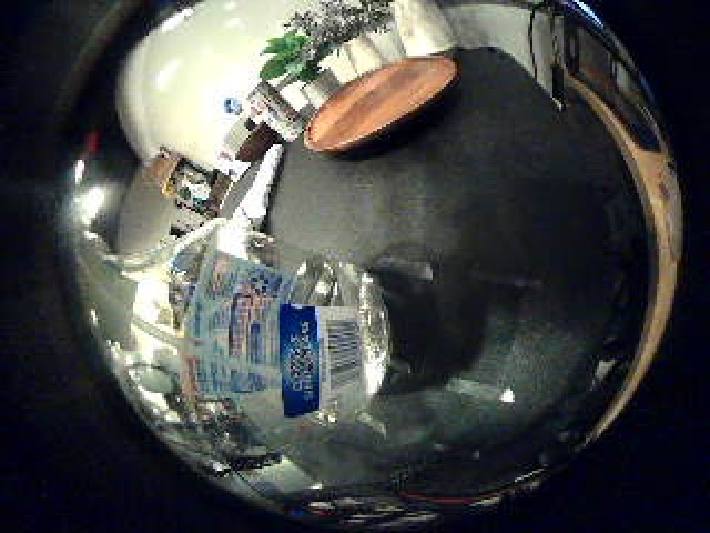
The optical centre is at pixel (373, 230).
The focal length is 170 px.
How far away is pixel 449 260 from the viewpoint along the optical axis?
0.383ft

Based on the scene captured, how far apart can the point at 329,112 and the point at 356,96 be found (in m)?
0.057

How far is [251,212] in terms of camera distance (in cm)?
26.1

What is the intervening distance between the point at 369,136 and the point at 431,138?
0.071 metres

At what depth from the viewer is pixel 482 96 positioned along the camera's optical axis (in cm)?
16.5

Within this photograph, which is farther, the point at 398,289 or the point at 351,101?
the point at 351,101

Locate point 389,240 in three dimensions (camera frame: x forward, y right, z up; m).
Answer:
(0.146, 0.010, -0.013)

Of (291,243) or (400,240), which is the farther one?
(291,243)

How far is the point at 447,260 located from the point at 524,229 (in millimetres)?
65

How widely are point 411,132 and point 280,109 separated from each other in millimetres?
354

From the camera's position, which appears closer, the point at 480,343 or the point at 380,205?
the point at 480,343

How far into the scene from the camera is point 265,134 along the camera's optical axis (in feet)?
1.303

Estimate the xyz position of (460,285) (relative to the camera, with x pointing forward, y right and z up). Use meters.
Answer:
(0.106, 0.058, -0.041)

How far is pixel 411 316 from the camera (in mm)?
113

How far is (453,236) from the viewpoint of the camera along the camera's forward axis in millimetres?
122

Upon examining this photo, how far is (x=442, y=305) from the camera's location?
0.350ft

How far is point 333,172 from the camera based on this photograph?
0.757ft

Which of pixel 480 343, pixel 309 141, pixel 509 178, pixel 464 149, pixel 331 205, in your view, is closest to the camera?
pixel 480 343

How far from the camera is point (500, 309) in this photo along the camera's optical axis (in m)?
0.087

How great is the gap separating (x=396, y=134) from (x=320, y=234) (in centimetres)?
16.0

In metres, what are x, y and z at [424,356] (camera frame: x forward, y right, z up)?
(0.096, 0.033, -0.092)

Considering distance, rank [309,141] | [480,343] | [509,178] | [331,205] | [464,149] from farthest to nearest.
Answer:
[309,141] > [331,205] > [464,149] > [509,178] > [480,343]
